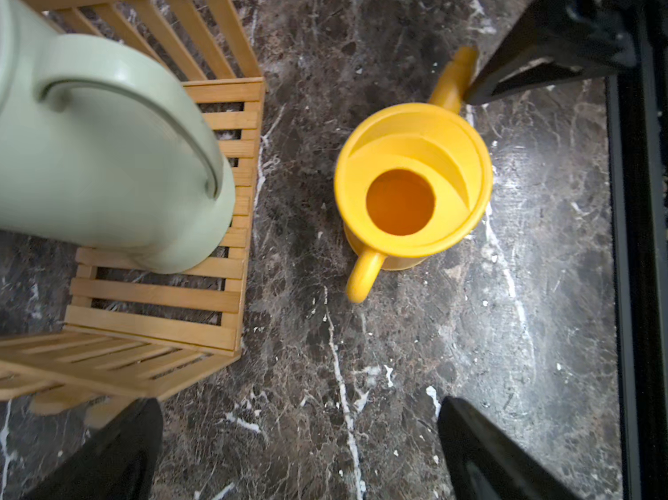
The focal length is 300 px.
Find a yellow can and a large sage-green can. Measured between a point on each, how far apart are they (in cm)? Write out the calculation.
Yellow can: pixel (411, 186), depth ≈ 19.2 cm
Large sage-green can: pixel (39, 144), depth ≈ 14.2 cm
Gap in the image plane ≈ 19.6 cm
Depth gap = 19.2 - 14.2 = 5.0 cm
Total distance = √(gap in the image plane² + depth gap²) = √(19.6² + 5.0²) = 20.2 cm
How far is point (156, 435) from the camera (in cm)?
9.3
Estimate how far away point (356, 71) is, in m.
0.337
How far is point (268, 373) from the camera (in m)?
0.306
